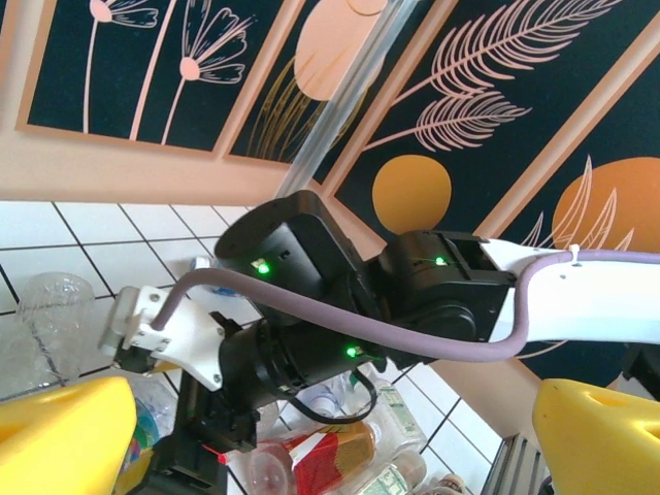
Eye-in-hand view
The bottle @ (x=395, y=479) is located 42.7 centimetres from the end effector's fingertips.
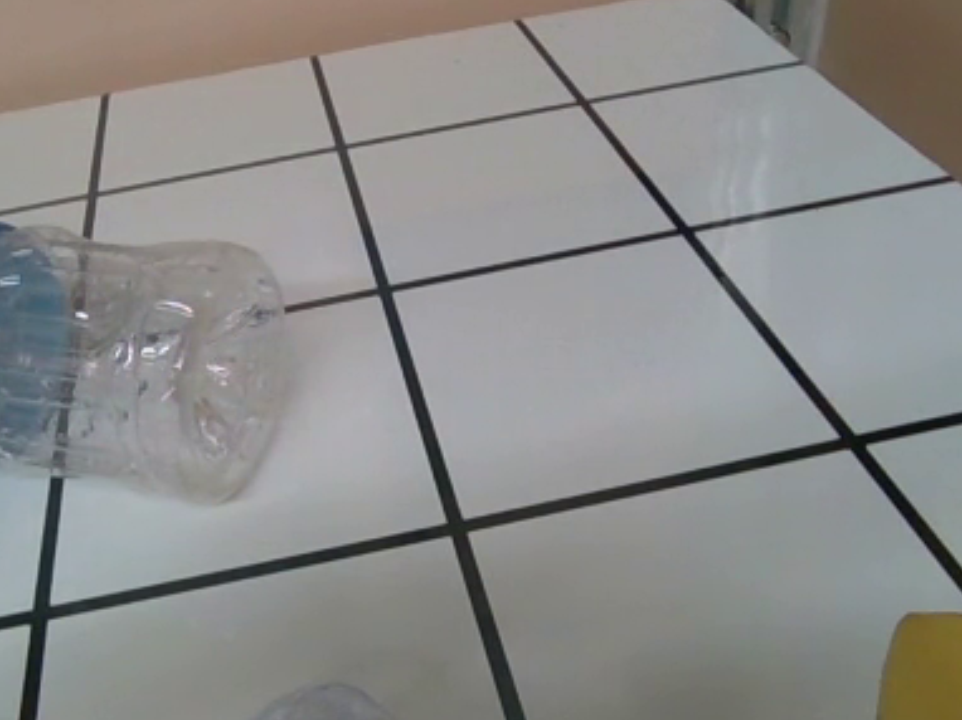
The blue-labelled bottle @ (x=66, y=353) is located 17.6 centimetres from the end effector's fingertips.
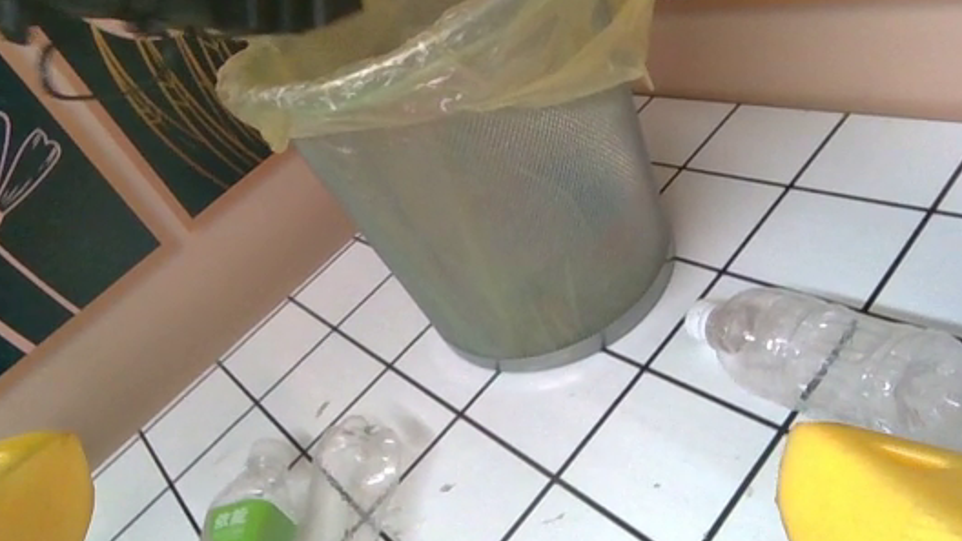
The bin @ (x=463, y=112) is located 31.7 centimetres from the end effector's fingertips.
